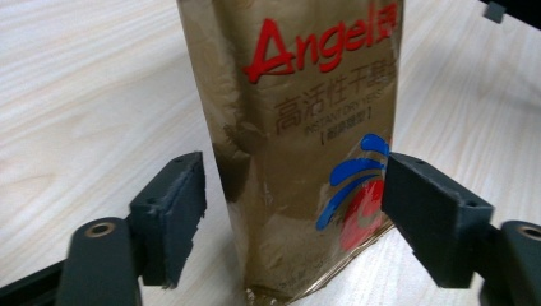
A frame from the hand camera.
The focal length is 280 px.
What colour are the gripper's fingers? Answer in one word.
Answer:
black
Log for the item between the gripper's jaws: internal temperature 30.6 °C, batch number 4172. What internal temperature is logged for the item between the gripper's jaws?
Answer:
Its logged internal temperature is 30.6 °C.
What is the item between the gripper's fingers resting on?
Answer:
a light wood-grain surface
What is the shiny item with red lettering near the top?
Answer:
a packet of instant dry yeast
What is the true 3D distance from point 461,241 to point 23,123 (meters)? Leave out the unit.
Answer:
0.19
